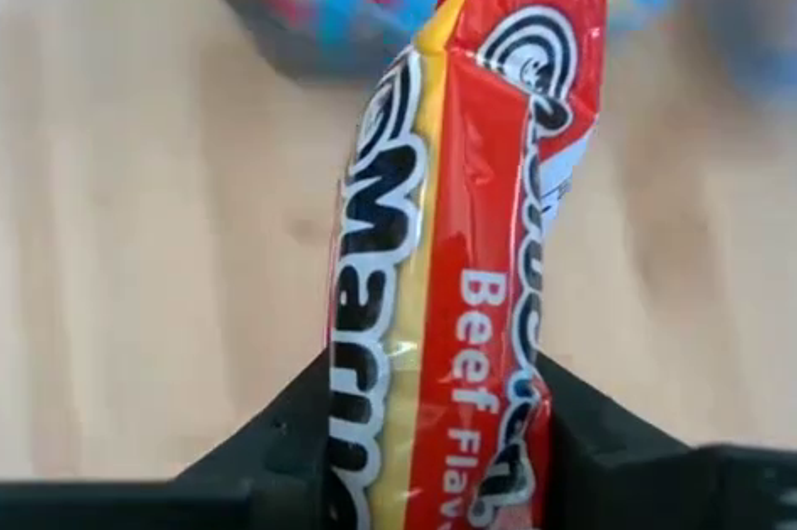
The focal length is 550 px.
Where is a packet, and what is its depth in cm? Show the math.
Position in the image: (478, 120)
Edges: (334, 264), (541, 287)
Size in pixels = √((541 - 334)² + (287 - 264)²) = 208 px
Real size ≈ 2.4 cm
Distance = focal length × real size / size in pixels = 550 × 2.4 / 208 = 6.3 cm
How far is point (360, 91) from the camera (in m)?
0.319
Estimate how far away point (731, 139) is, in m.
0.304
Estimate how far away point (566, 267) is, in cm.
30.1
